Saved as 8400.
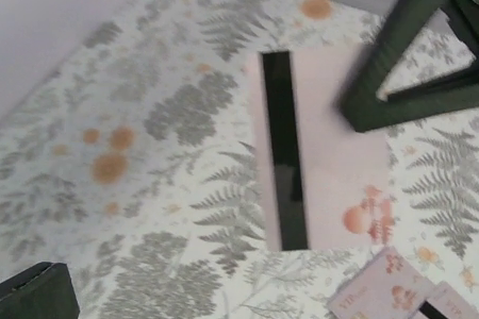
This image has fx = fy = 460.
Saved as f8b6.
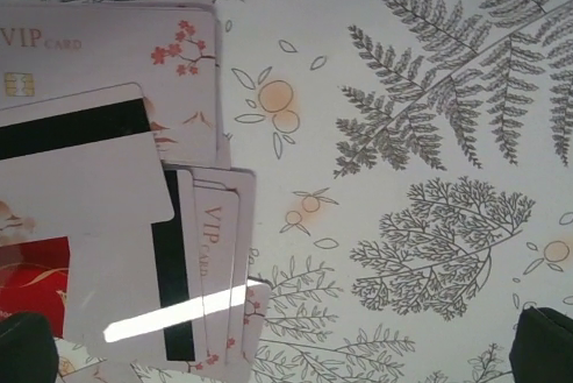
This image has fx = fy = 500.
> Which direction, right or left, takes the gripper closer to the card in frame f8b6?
Left.
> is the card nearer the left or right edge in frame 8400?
Right.
